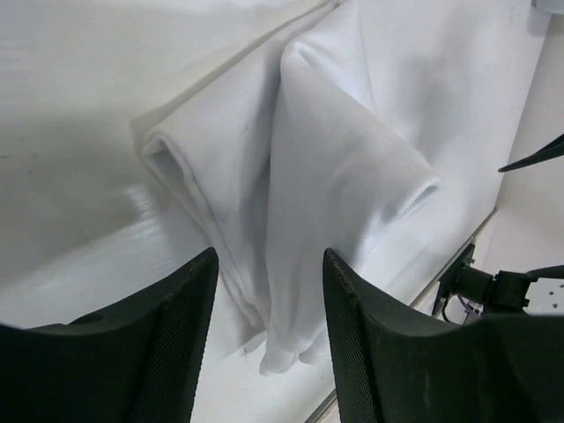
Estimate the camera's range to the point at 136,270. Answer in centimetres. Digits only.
16.3
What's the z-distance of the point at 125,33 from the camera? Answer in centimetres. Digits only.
12.9
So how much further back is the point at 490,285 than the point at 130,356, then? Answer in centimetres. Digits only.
56.7
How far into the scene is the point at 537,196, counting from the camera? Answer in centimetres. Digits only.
79.8
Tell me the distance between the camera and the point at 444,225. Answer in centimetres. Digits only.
54.2
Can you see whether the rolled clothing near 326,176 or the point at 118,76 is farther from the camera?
rolled clothing near 326,176
